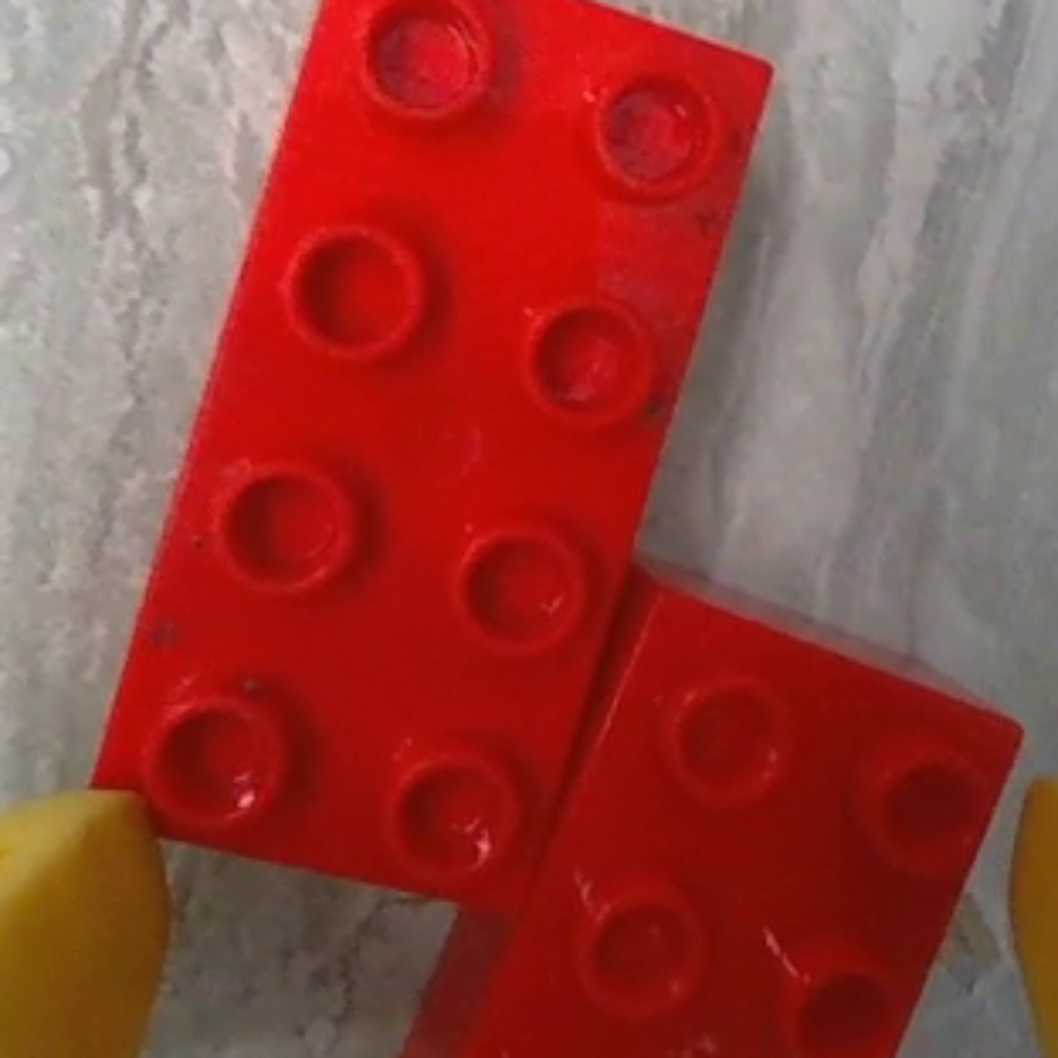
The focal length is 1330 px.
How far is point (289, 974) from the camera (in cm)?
11.0
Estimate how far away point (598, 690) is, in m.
0.09
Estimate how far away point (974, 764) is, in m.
0.09
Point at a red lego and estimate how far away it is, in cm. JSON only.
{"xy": [496, 205], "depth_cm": 8.8}
